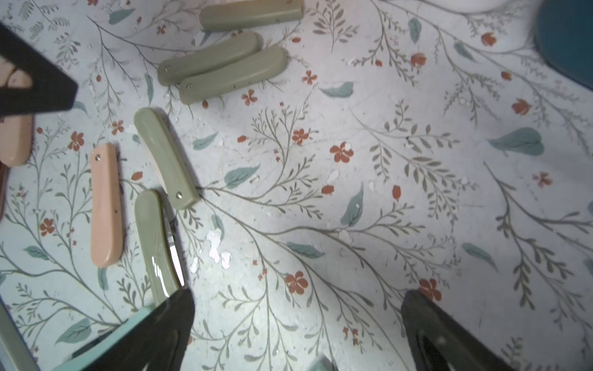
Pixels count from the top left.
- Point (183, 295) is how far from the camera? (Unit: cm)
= 9.1
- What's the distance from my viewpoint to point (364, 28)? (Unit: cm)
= 18.9
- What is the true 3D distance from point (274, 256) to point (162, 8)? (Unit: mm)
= 269
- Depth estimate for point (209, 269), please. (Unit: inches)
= 6.9
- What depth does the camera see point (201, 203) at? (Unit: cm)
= 18.7
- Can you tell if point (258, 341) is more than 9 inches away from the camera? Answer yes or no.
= No.
